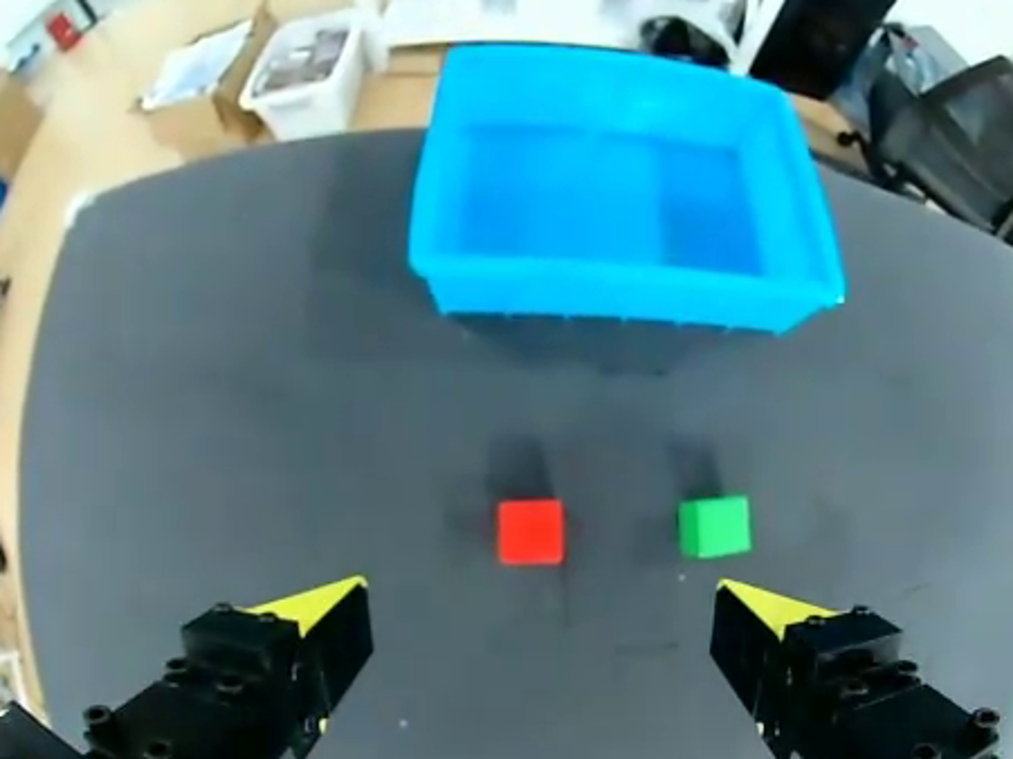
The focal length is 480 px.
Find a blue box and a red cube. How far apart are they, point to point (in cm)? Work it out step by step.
Blue box: at (625, 284), depth: about 22.6 cm
Red cube: at (531, 531), depth: about 22.5 cm
Difference across the image: about 12.9 cm
Depth difference = 22.6 - 22.5 = 0.1 cm
Total distance = sqrt(difference across the image^2 + depth difference^2) = sqrt(12.9^2 + 0.1^2) = 12.9 cm
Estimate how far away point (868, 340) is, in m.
0.292
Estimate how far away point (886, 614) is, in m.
0.258
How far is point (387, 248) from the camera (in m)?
0.278
